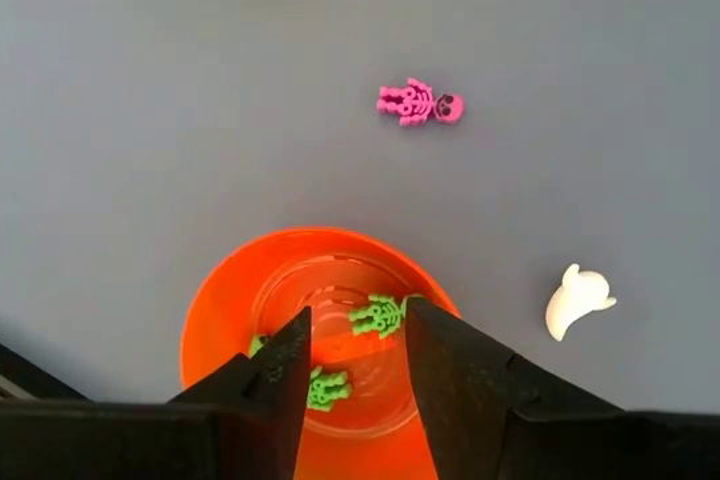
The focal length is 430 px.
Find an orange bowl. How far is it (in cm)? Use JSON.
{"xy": [318, 267], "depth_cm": 19.8}
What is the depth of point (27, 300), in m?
0.254
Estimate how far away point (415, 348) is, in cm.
9.3
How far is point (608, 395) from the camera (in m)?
0.179
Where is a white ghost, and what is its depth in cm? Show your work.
Position in the image: (580, 298)
Edge pixels: (545, 316), (603, 278)
Apparent size = sqrt((603 - 545)**2 + (316 - 278)**2) = 69 px
Physical size ~ 2.6 cm
Depth = focal length * physical size / apparent size = 430 * 2.6 / 69 = 16.2 cm
